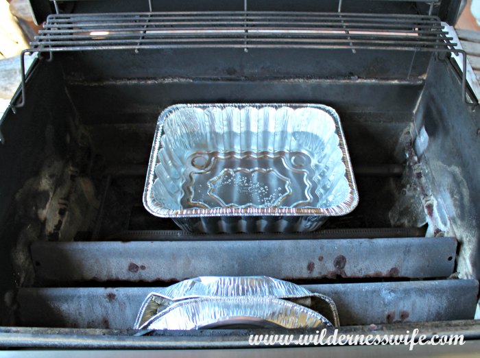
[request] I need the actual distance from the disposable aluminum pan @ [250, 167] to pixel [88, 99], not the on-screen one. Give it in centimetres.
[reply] approximately 26.8 centimetres
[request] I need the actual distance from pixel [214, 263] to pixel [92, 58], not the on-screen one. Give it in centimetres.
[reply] approximately 35.5 centimetres
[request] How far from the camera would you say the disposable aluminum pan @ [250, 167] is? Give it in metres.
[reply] approximately 0.864 metres
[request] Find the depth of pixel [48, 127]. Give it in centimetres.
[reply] approximately 76.7 centimetres
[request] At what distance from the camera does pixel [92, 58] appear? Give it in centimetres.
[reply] approximately 81.1 centimetres
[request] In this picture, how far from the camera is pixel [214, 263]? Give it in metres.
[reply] approximately 0.700 metres
